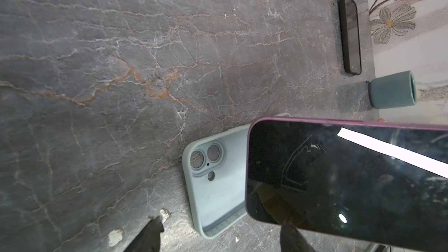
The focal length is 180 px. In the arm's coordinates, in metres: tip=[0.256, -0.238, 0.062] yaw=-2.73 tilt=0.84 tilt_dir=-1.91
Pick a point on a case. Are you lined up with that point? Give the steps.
Case: pixel (216, 189)
Where the gripper would land, going straight down: (175, 203)
Gap right in the picture ~ 0.037 m
Gap up in the picture ~ 0.005 m
Picture right, in the arm's axes = (cos(yaw), sin(yaw)) = (cos(-2.73), sin(-2.73)) = (-0.916, -0.400)
Picture up, in the arm's axes = (-sin(yaw), cos(yaw)) = (0.400, -0.916)
Move = gap right * picture right + gap up * picture up = 0.037 * (-0.916, -0.400) + 0.005 * (0.400, -0.916) = (-0.032, -0.019) m
Target = tip + move = (0.256, -0.238) + (-0.032, -0.019) = (0.224, -0.257) m
Length of the move = sqrt((-0.032)**2 + (-0.019)**2) = 0.037 m
Lined up (within 0.02 m)? 0.037 >= 0.02, so no
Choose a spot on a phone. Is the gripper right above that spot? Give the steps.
Phone: pixel (348, 184)
Where the gripper would land, going straight down: (175, 203)
Gap right in the picture ~ 0.062 m
Gap up in the picture ~ 0.019 m
Picture right, in the arm's axes = (cos(yaw), sin(yaw)) = (cos(-2.73), sin(-2.73)) = (-0.916, -0.400)
Picture up, in the arm's axes = (-sin(yaw), cos(yaw)) = (0.400, -0.916)
Move = gap right * picture right + gap up * picture up = 0.062 * (-0.916, -0.400) + 0.019 * (0.400, -0.916) = (-0.049, -0.042) m
Target = tip + move = (0.256, -0.238) + (-0.049, -0.042) = (0.207, -0.280) m
Length of the move = sqrt((-0.049)**2 + (-0.042)**2) = 0.065 m
Lined up (within 0.02 m)? 0.065 >= 0.02, so no
